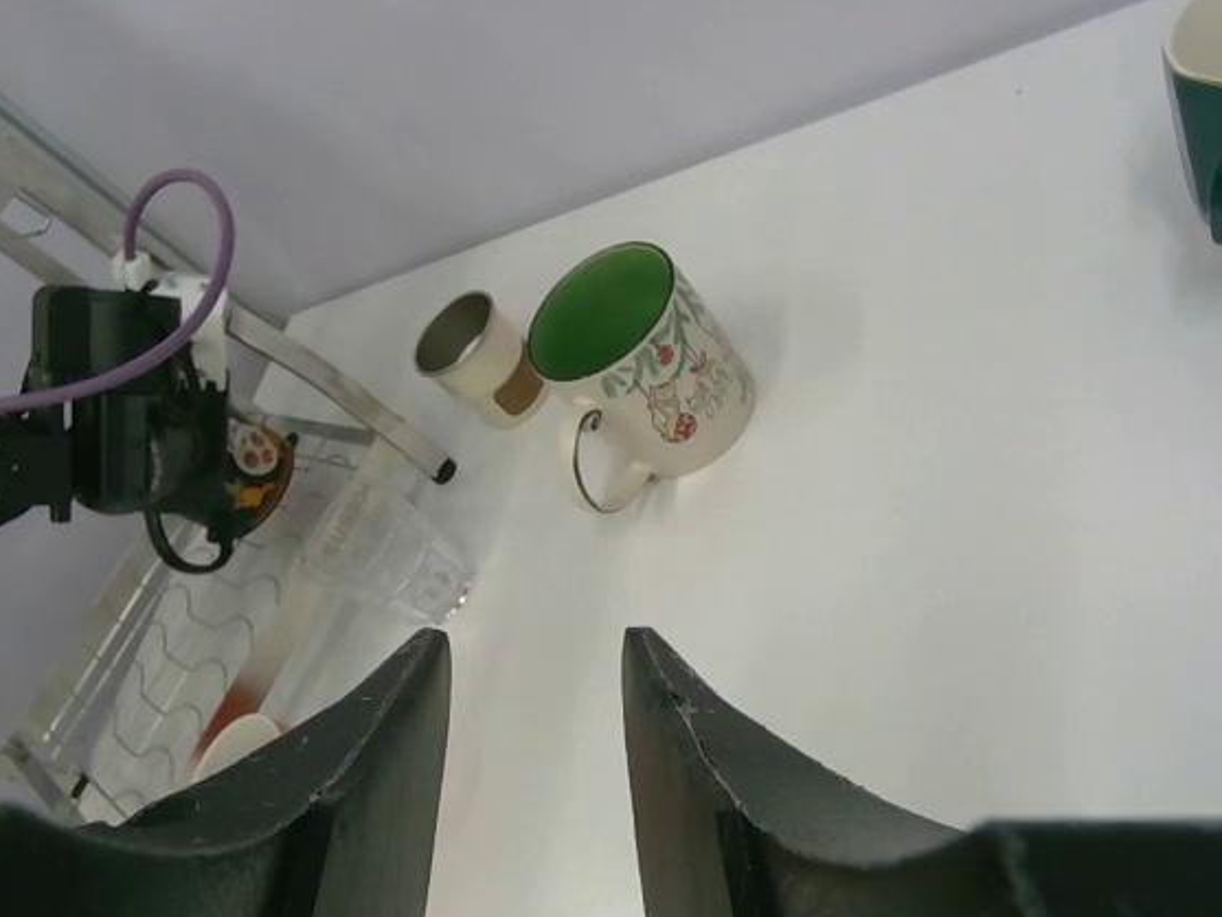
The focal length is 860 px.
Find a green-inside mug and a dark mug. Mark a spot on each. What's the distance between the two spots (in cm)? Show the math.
Green-inside mug: at (626, 389), depth ≈ 47.9 cm
Dark mug: at (1209, 49), depth ≈ 35.0 cm
Gap across the image ≈ 25.9 cm
Depth gap = 47.9 - 35.0 = 12.9 cm
Distance = sqrt(gap across the image^2 + depth gap^2) = sqrt(25.9^2 + 12.9^2) = 28.9 cm
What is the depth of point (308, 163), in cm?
81.2
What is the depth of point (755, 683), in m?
0.447
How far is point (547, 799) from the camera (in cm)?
48.7
